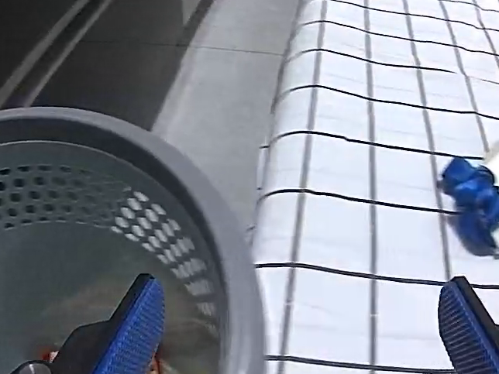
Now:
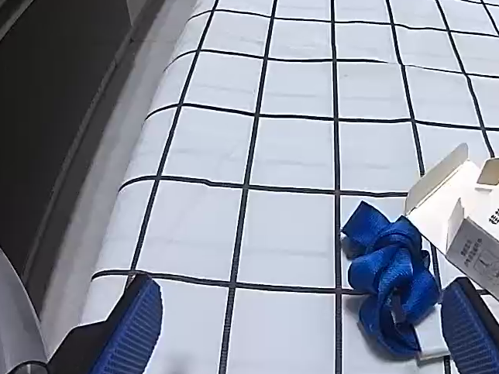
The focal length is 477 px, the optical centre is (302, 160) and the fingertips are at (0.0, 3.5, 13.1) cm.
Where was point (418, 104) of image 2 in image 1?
[479, 103]
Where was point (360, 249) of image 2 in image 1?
[457, 183]
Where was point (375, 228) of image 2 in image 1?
[466, 169]
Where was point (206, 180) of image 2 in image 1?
[344, 137]
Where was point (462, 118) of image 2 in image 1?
out of view
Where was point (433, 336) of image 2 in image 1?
out of view
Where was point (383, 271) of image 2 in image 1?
[478, 191]
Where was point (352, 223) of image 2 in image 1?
[449, 168]
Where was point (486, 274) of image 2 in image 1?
out of view
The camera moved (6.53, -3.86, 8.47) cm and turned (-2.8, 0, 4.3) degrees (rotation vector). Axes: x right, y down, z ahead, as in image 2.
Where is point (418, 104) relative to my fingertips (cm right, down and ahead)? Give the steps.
Match in image 1: (479, 103)
Lens distortion: too large to triangulate
Depth by eye: about 24.6 cm
Right of the camera: about 6.2 cm
Down from the camera: about -2.9 cm
From the fingertips = (right, down, depth) - fingertips = (6.2, -2.9, 24.6) - (0.0, 3.5, 13.1) = (6.2, -6.4, 11.5) cm
Between the fingers? no
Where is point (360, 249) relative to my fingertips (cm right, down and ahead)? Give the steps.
Match in image 1: (457, 183)
Lens distortion: small
With the camera's turn undone = (457, 183) rotated by (2.8, 0, -4.3) degrees = (457, 148)
Disparity in y = 148 - 249 = -101 px
Pixels from centre = 148 - 160 = -12 px
Depth = (focal length * move down - pixels from centre * move ahead) / disparity = (477 * (-3.86) - (-12) * 8.47) / (-101) = (-1841.22 - (-101.64)) / (-101) = -1739.58 / (-101) = 17.2 cm
Right of the camera = (x - centre x) * depth / focal length = (360 - 302) * 17.2 / 477 = 2.1 cm
Down from the camera = (y - centre y) * depth / focal length = (249 - 160) * 17.2 / 477 = 3.2 cm
From the fingertips = (right, down, depth) - fingertips = (2.1, 3.2, 17.2) - (0.0, 3.5, 13.1) = (2.1, -0.3, 4.1) cm
Between the fingers? no
